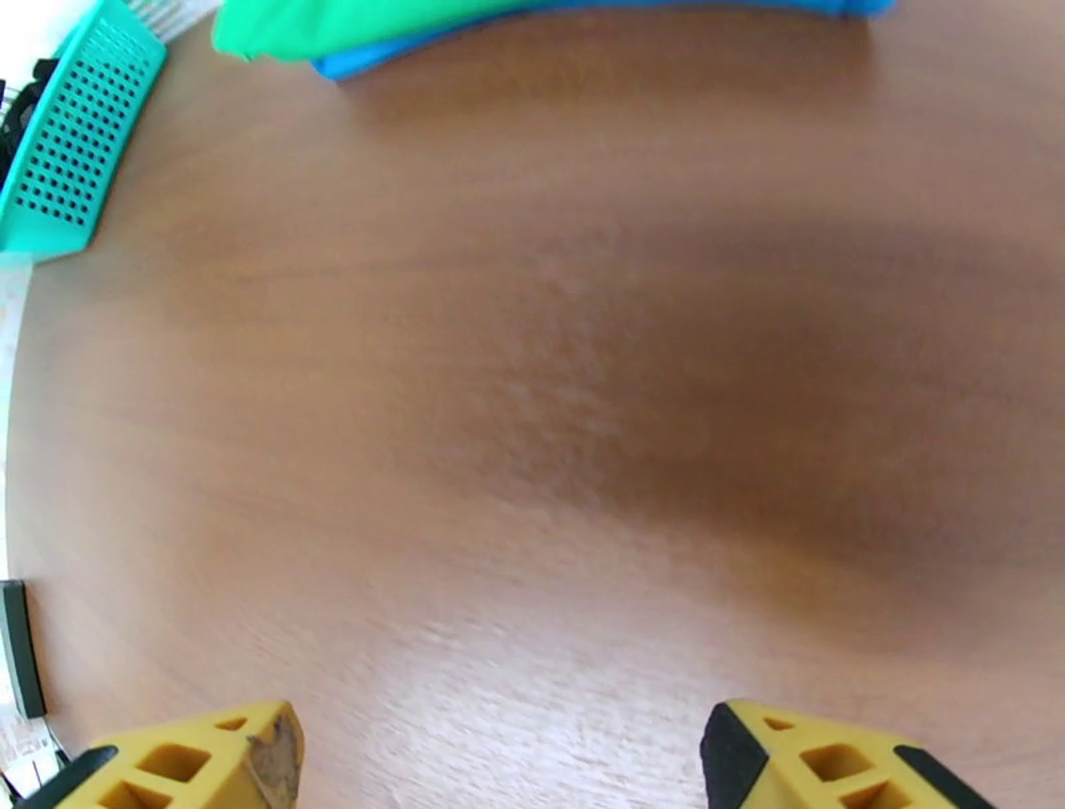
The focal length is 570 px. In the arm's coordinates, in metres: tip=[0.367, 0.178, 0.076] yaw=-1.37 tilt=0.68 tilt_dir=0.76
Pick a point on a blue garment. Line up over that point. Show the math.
Blue garment: pixel (357, 60)
Spot straight below the gripper: (616, 638)
Error right in the image: about -0.096 m
Error up in the image: about 0.224 m
Image right, in the arm's axes = (cos(yaw), sin(yaw)) = (cos(-1.37), sin(-1.37)) = (0.199, -0.980)
Image up, in the arm's axes = (-sin(yaw), cos(yaw)) = (0.980, 0.199)
Move = error right * image right + error up * image up = -0.096 * (0.199, -0.980) + 0.224 * (0.980, 0.199) = (0.200, 0.139) m
New position = tip + move = (0.367, 0.178) + (0.200, 0.139) = (0.567, 0.317) m
Distance to move = sqrt(0.200^2 + 0.139^2) = 0.244 m
Lined up already (within 0.02 m)? 0.244 >= 0.02, so no
